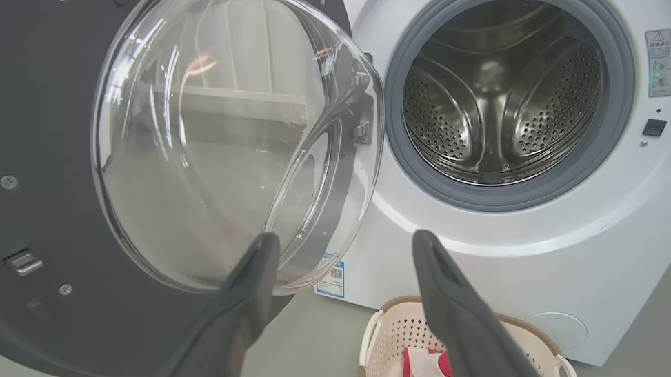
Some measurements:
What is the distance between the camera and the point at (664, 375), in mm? roughly 566 mm
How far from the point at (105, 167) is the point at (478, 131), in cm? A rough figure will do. roughly 78 cm
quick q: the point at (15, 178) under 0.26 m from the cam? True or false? true
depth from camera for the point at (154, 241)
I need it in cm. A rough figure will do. roughly 24 cm
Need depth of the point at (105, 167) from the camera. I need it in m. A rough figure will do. roughly 0.20 m
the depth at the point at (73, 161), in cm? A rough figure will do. roughly 19 cm
